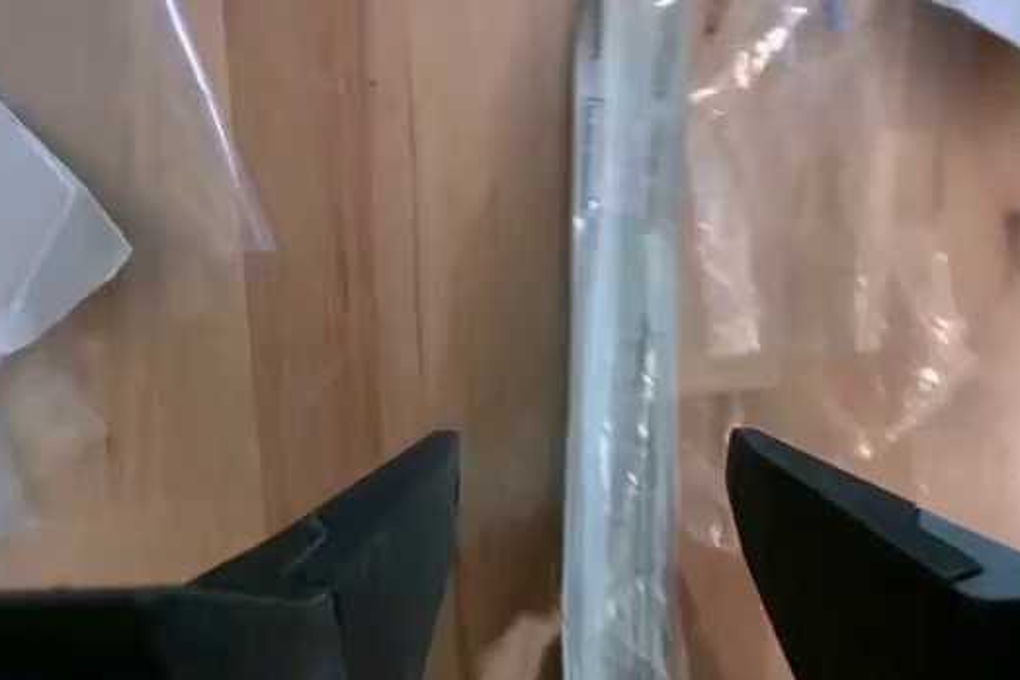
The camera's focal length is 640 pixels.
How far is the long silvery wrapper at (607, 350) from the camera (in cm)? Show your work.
True size ~ 2.7 cm
Edge pixels: (570, 350), (676, 352)
Size in the image = sqrt((676 - 570)**2 + (352 - 350)**2) = 106 px
Distance = focal length * true size / size in the image = 640 * 2.7 / 106 = 16.3 cm
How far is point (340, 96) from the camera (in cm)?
14.2
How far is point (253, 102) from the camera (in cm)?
14.0
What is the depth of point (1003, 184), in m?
0.173
